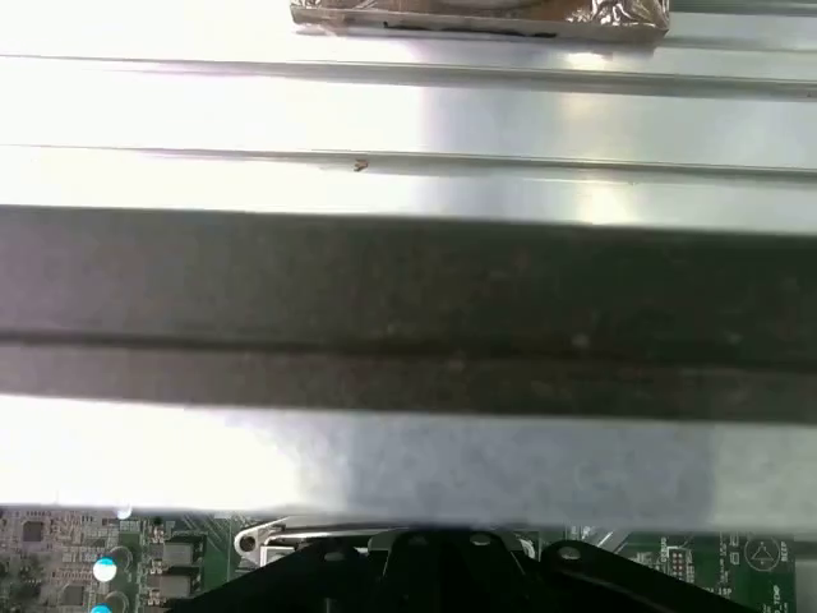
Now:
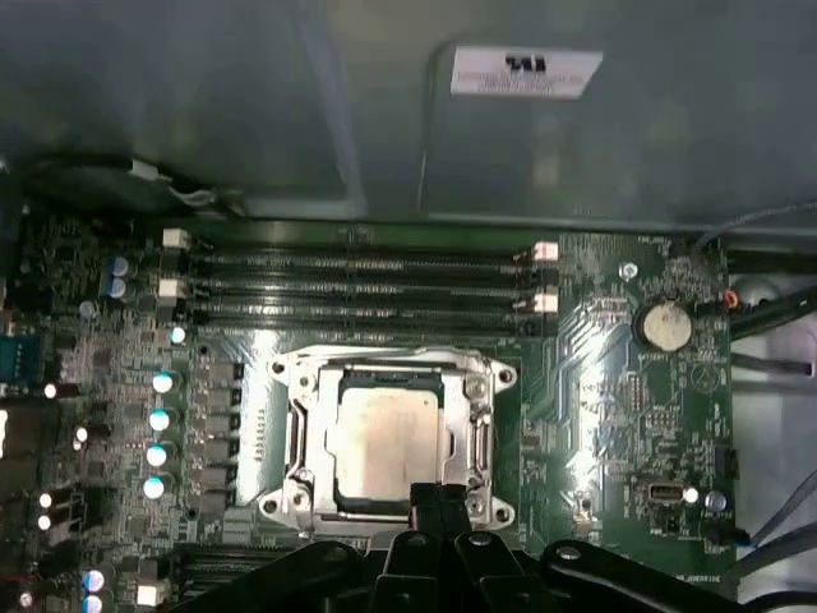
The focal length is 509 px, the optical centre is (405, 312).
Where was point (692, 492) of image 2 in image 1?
out of view
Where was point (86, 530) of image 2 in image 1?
out of view
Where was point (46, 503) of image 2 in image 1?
out of view
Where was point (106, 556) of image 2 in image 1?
out of view
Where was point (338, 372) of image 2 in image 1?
hidden
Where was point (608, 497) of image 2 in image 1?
out of view
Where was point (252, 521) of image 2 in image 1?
out of view
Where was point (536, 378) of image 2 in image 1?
hidden
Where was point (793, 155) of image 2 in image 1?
out of view
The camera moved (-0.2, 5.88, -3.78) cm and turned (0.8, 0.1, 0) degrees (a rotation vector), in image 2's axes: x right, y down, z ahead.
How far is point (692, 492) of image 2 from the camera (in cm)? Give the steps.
Match in image 1: out of view, so can't triangulate
Estimated depth ~ 19.5 cm
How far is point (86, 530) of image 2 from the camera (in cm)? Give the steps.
Match in image 1: out of view, so can't triangulate
Estimated depth ~ 20.1 cm
